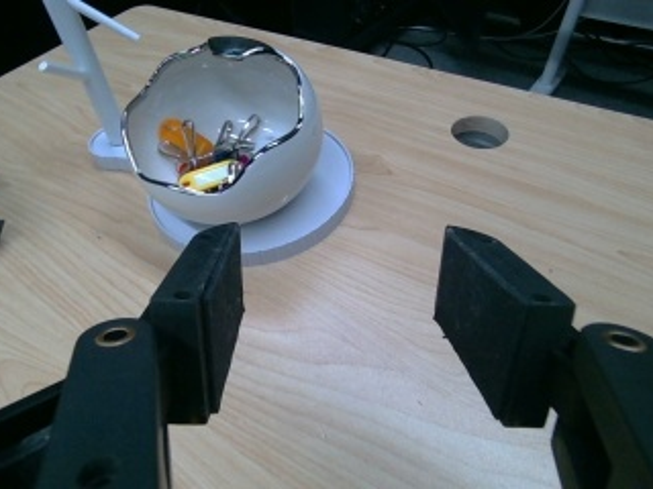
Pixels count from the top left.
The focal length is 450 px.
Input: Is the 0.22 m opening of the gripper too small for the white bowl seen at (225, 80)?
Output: No.
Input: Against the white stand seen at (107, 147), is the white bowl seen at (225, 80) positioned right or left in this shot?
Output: Right.
